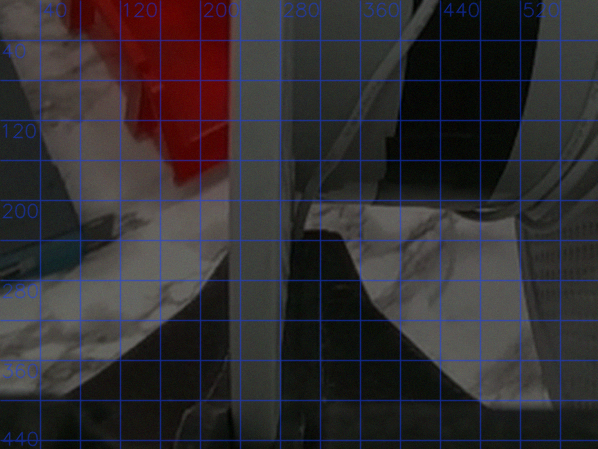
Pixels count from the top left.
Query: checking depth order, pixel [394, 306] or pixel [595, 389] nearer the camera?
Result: Pixel [595, 389], I think.
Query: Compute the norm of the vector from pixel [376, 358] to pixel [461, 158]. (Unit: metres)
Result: ~0.049 meters
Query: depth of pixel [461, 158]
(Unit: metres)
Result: 0.131 meters from the camera.
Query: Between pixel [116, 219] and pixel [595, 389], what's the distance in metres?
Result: Estimated: 0.416 meters.
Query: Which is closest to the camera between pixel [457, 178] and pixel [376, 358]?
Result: Pixel [376, 358] is closer.
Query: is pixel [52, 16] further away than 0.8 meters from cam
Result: no
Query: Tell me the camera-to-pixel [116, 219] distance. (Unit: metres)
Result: I'd estimate 0.548 meters.
